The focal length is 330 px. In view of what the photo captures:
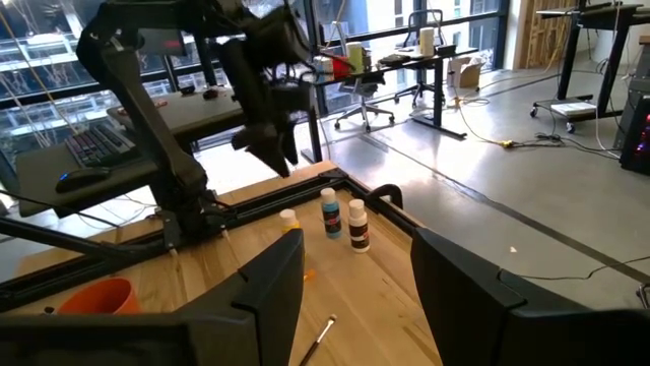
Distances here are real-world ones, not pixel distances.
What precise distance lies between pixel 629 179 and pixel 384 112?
2.28 meters

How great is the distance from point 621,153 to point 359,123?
2380 mm

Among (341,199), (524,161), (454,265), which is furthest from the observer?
(524,161)

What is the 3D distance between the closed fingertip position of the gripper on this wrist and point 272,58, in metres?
0.40

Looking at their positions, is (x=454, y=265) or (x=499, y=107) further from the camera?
(x=499, y=107)

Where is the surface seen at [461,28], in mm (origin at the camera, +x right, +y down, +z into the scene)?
(1841, -2170, 4618)

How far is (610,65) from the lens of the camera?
8.936ft

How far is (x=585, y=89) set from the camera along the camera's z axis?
11.371 ft

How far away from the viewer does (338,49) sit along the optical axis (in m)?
2.86

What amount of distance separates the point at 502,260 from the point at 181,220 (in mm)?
1612

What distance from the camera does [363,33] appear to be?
3859 millimetres

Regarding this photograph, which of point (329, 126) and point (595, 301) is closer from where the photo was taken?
point (595, 301)

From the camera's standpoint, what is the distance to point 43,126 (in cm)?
295.8

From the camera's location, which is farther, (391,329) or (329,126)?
(329,126)

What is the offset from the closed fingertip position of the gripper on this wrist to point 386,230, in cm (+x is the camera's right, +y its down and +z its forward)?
(10.0, 7.8, 55.2)

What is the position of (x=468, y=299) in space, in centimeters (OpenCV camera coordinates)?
(2.9, 2.5, 7.0)

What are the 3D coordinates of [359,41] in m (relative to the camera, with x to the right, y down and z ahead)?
(0.319, -1.642, 3.813)

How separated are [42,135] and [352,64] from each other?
2.90 metres

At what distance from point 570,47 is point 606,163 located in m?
1.39

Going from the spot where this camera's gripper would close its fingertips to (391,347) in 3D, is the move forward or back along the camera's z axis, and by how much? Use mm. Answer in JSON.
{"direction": "forward", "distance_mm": 326}

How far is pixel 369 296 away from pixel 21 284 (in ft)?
2.18

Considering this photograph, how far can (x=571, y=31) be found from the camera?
10.101 feet

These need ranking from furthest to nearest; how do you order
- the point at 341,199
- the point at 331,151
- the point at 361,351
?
the point at 331,151 → the point at 341,199 → the point at 361,351

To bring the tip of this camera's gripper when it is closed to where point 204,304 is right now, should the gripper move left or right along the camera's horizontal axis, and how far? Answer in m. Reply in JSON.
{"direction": "left", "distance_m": 0.033}

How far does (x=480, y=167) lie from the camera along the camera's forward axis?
8.556 feet

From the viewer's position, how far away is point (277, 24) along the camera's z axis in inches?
16.80

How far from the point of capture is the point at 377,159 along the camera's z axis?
2.97 metres
